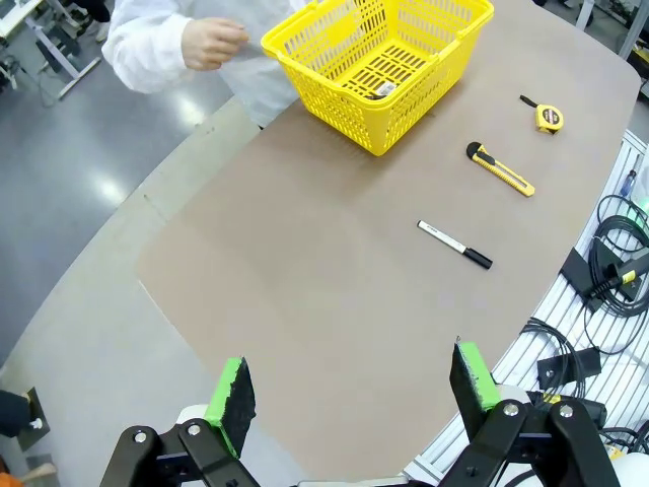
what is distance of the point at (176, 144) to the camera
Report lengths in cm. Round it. 190
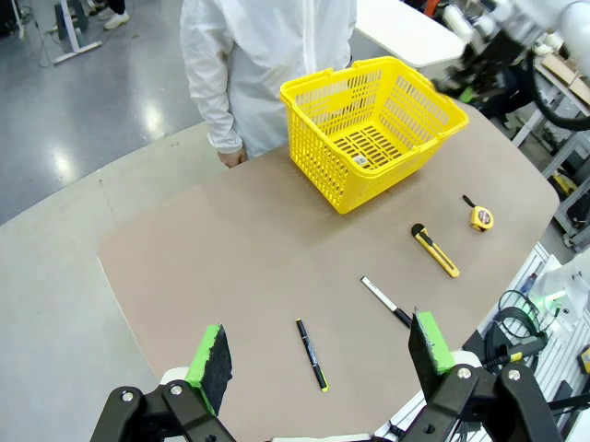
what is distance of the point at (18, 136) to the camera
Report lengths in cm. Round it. 179
